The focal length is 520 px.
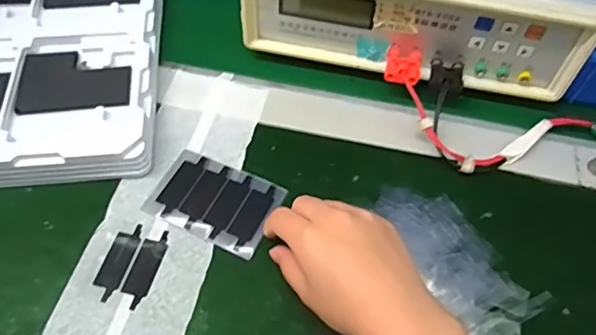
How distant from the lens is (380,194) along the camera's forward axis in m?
0.42

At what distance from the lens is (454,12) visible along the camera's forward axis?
1.363ft

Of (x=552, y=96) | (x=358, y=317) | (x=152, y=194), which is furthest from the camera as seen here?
(x=552, y=96)

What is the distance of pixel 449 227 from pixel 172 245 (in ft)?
0.69

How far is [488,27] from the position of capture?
419mm

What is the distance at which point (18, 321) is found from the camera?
34.8 cm

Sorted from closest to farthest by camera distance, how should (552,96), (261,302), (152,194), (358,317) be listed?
(358,317), (261,302), (152,194), (552,96)

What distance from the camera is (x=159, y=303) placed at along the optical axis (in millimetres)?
359

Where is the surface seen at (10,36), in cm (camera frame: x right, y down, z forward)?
(-25.5, -11.7, 46.2)

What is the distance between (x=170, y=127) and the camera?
445 millimetres

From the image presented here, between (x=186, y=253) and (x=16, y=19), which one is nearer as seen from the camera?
(x=186, y=253)

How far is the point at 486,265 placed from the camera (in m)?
0.38

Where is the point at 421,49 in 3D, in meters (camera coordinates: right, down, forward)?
(0.106, -0.102, 0.450)

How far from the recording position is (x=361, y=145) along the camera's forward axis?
44.9 cm

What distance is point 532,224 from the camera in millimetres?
406

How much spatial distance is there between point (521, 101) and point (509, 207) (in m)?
0.11

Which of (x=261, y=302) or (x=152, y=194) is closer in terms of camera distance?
(x=261, y=302)

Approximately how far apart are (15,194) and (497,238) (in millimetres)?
374

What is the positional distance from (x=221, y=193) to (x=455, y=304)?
0.630 ft

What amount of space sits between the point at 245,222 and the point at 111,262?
101mm

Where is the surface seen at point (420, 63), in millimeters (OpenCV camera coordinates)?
(107, -92, 457)

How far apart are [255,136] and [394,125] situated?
123mm

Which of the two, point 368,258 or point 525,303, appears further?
point 525,303
